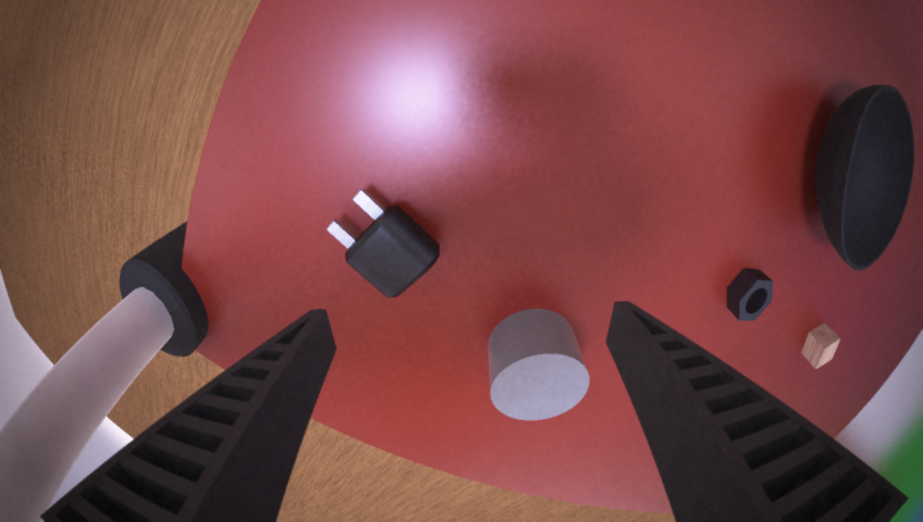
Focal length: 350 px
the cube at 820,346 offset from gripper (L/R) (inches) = 13.0 to the right
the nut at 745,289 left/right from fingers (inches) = 7.2 to the right
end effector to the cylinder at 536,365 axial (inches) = 2.7
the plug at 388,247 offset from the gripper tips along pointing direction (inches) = 3.3
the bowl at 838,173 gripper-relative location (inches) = 8.2 to the right; 1.8 up; 2.3 forward
